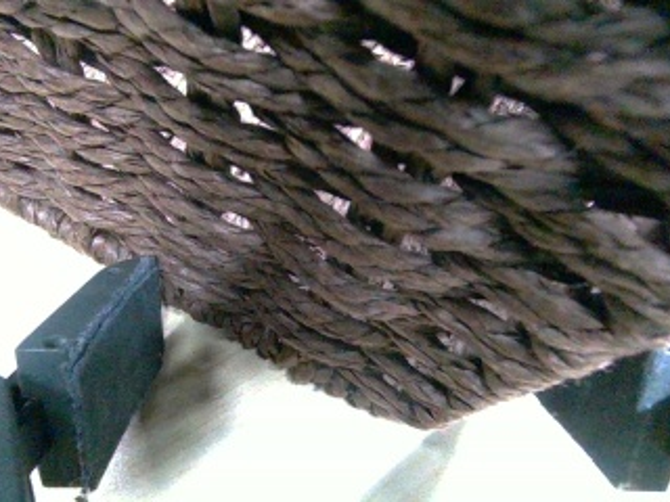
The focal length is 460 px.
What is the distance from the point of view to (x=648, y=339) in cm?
4.3

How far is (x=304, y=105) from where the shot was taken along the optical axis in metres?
0.05

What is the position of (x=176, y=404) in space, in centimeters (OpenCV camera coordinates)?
(-3.5, 3.4, 9.9)

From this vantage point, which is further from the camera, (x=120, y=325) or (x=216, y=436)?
(x=216, y=436)

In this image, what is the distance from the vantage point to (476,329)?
0.06 metres

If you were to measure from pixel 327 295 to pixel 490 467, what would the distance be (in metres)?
0.06

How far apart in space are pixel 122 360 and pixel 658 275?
0.07 meters

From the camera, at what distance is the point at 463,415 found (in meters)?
0.08

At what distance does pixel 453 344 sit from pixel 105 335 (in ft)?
0.17

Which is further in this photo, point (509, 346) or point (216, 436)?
point (216, 436)

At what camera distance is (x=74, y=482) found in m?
0.06

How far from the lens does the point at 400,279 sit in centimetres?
6.2

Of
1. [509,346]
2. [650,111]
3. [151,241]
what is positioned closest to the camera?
[650,111]

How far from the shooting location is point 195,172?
0.07 metres

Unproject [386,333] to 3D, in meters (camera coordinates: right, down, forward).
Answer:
(0.009, 0.014, 0.080)

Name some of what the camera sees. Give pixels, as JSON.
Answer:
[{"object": "weave", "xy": [352, 210]}]

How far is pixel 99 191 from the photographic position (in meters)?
0.09
